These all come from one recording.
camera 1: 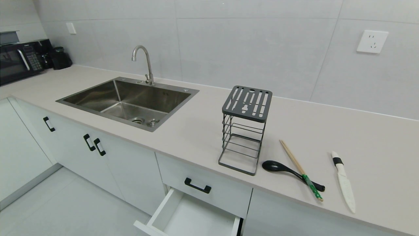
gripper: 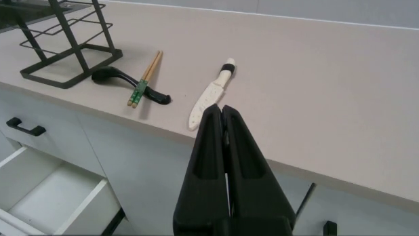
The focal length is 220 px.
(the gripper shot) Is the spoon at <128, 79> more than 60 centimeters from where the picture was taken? no
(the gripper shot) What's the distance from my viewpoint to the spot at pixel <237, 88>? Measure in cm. 34.9 centimeters
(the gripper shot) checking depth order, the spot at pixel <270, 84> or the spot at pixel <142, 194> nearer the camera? the spot at pixel <270, 84>
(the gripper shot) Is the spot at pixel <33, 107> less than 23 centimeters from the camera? no
